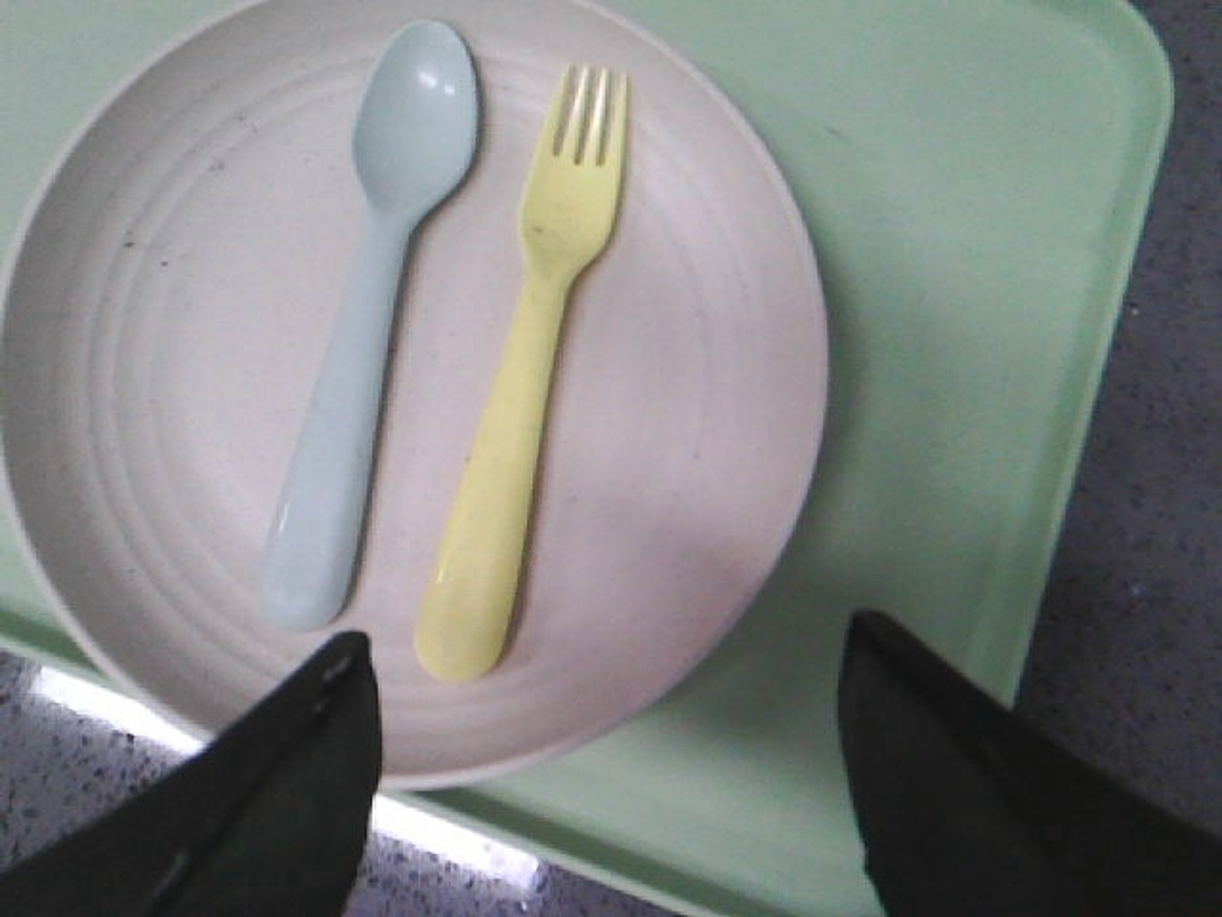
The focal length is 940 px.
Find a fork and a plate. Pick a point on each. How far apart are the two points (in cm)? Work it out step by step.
Fork: pixel (526, 409), depth ~ 24.6 cm
Plate: pixel (669, 440), depth ~ 25.0 cm
Offset across the image ~ 3.9 cm
Depth offset = 25.0 - 24.6 = 0.4 cm
Straight-line distance = sqrt(offset across the image**2 + depth offset**2) = sqrt(3.9**2 + 0.4**2) = 3.9 cm
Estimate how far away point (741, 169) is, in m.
0.246
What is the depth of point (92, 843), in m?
0.072
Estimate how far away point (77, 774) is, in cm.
23.7
